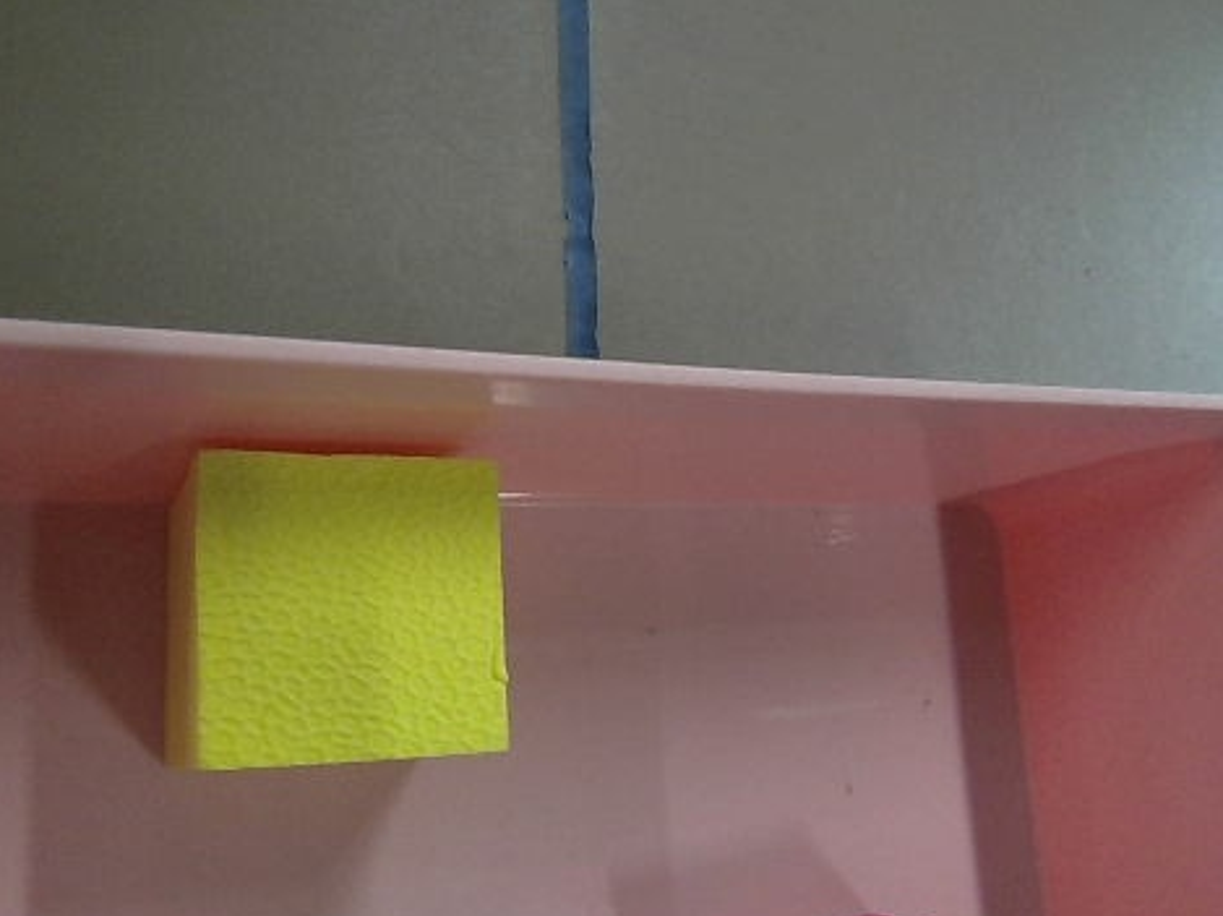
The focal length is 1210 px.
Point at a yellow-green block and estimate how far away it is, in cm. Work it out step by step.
Location: (335, 580)
Edge pixels: (337, 455), (337, 760)
Size in pixels = 760 − 455 = 305 px
Actual size ≈ 6.1 cm
Depth = focal length × actual size ÷ size in pixels = 1210 × 6.1 ÷ 305 = 24.2 cm
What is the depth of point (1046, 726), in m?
0.382
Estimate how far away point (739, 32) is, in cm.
39.6
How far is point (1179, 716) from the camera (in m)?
0.341
